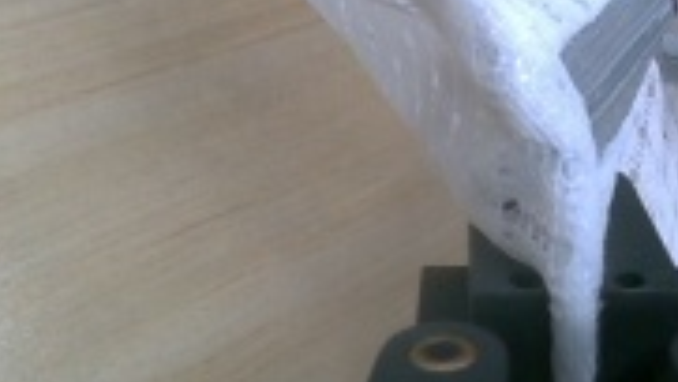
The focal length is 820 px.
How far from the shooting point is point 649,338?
0.075 meters

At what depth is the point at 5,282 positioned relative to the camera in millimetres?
116

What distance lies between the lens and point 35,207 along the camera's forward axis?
121 millimetres

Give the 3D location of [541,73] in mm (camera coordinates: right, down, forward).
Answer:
(21, -12, 81)

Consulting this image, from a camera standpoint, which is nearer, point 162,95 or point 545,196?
point 545,196

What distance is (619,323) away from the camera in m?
0.075

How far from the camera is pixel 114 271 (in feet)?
0.405

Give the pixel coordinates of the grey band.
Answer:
(627,50)

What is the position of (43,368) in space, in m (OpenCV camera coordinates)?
(-0.038, 0.023, 0.114)

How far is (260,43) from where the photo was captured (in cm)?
15.1

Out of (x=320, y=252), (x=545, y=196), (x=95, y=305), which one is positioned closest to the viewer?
(x=545, y=196)

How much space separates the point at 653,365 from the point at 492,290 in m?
0.017

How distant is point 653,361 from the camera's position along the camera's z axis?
75 millimetres

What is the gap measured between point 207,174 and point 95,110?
1.9cm

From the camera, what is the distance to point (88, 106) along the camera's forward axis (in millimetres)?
130

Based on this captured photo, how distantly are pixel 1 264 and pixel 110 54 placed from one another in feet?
0.123

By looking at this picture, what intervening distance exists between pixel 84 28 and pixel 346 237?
5.5 centimetres

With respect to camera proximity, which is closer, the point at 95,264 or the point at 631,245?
the point at 631,245
